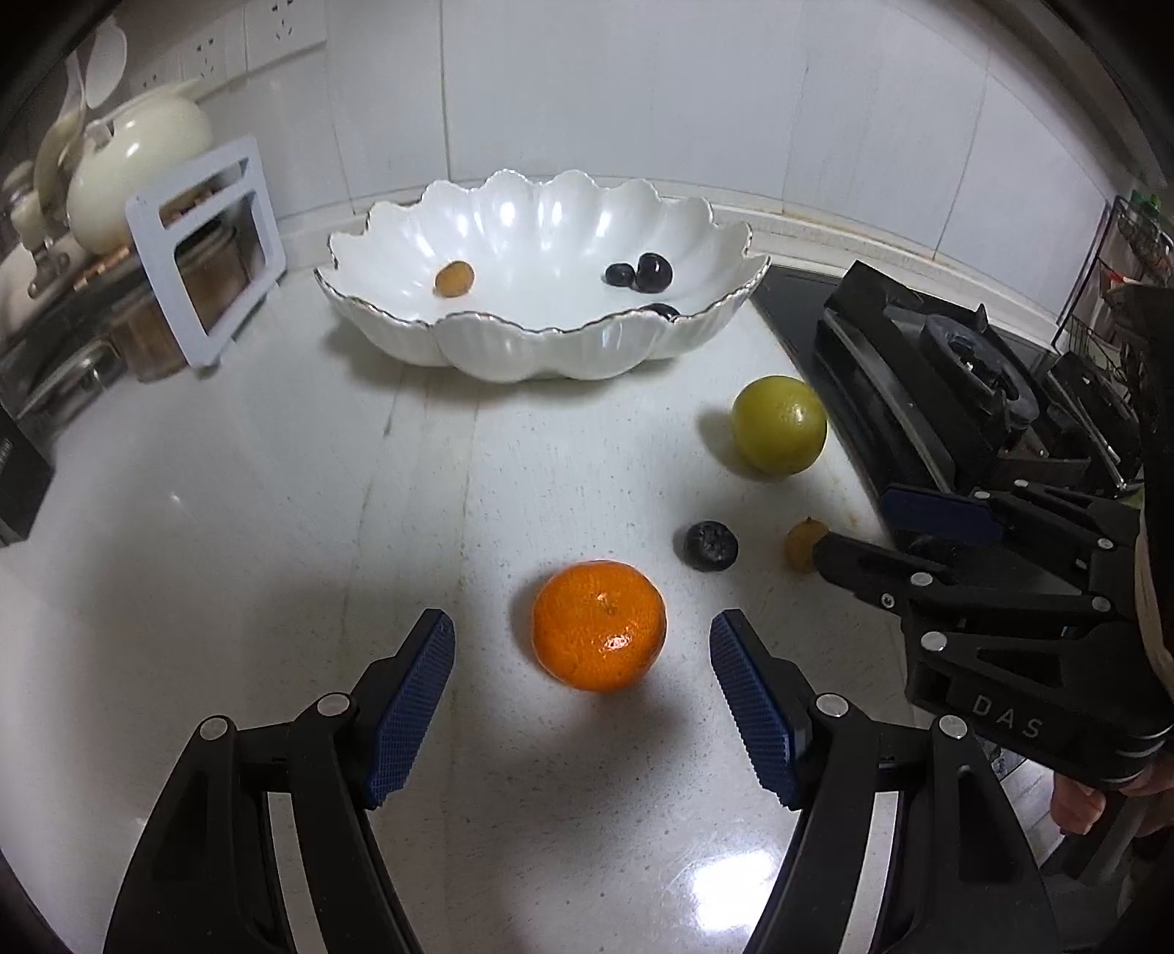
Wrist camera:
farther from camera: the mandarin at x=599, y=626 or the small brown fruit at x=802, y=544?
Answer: The small brown fruit
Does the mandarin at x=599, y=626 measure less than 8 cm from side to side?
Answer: Yes
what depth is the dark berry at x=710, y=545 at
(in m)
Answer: 0.17 m
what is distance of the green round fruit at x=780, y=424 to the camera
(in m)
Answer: 0.18 m
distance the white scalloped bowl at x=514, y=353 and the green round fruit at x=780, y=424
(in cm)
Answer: 12 cm
